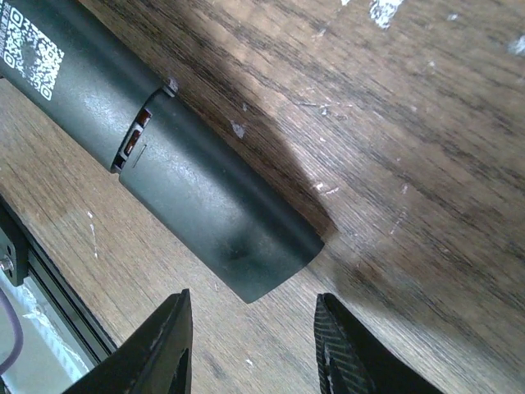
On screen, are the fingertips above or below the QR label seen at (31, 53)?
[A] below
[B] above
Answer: [A] below
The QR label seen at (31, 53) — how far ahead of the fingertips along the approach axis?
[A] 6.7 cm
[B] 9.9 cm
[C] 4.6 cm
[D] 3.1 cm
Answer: [D] 3.1 cm
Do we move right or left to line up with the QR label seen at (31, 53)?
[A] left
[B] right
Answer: [A] left
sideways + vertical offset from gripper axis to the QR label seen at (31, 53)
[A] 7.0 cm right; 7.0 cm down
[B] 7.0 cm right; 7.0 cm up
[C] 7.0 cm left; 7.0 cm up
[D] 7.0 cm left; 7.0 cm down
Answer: [C] 7.0 cm left; 7.0 cm up
